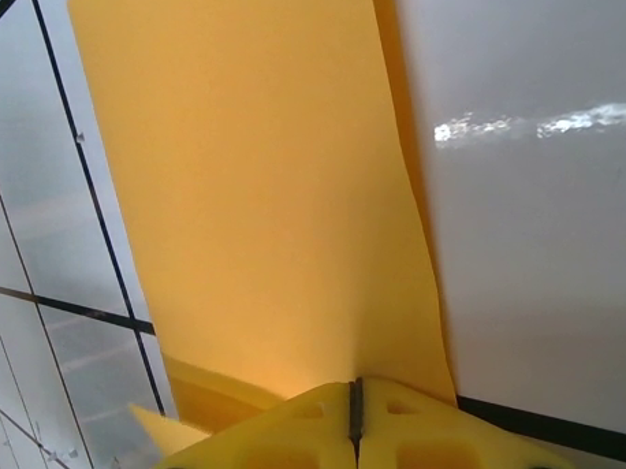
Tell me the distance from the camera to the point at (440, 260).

~7.5 centimetres.

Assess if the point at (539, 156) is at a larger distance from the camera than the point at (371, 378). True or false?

False.

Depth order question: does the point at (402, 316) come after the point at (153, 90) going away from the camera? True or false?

False.

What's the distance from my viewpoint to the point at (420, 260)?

~7.7 centimetres.

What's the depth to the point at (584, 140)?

~5.6 centimetres.

